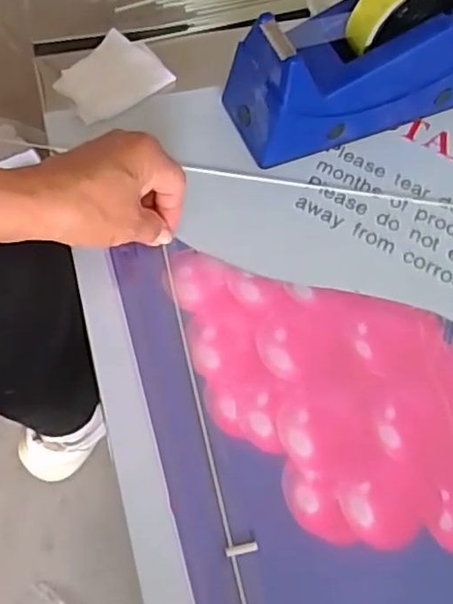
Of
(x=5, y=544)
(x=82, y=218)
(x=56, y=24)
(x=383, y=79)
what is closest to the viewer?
(x=82, y=218)

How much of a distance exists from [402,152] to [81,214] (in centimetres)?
26.1

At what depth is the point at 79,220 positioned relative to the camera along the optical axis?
1.123 feet

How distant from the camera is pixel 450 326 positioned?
435 mm

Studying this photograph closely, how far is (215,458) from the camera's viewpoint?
38.6 centimetres

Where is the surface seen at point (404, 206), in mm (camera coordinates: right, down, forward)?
(125, -69, 464)

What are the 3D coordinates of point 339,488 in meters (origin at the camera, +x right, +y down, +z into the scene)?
(0.062, 0.104, 0.387)

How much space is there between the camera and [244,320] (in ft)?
1.367

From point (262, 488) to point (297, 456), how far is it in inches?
1.08

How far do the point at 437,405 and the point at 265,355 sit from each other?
10.7cm

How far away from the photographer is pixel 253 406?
1.305ft

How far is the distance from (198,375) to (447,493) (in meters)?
0.155

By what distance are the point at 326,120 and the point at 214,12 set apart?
0.157 metres

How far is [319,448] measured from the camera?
393mm

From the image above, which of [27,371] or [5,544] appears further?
[5,544]

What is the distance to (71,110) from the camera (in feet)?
1.492

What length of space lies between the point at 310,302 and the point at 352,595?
0.539 ft

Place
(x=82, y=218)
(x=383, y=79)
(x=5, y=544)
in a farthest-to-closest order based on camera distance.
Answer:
(x=5, y=544), (x=383, y=79), (x=82, y=218)

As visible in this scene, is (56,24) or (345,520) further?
(56,24)

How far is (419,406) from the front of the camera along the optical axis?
1.349 feet

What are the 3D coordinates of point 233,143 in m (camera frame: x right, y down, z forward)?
(0.005, -0.120, 0.475)

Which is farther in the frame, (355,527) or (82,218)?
(355,527)

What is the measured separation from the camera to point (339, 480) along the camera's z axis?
1.275ft
